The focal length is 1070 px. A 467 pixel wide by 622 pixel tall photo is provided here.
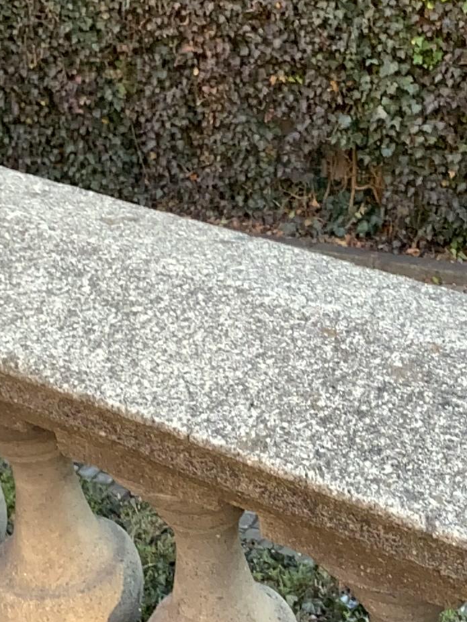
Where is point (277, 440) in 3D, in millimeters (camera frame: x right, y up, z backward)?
(35, -102, -838)

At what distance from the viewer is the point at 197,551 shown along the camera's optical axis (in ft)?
3.98

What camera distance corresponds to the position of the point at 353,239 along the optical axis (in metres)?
1.21

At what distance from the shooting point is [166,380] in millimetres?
920

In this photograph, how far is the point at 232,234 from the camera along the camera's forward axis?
1.16 m

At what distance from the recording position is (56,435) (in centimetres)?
114

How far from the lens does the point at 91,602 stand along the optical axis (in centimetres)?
138

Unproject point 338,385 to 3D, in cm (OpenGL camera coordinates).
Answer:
(9, -6, -89)

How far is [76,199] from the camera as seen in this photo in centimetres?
125

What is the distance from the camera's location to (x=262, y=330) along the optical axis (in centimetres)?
97

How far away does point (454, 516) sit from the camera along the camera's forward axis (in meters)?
0.75
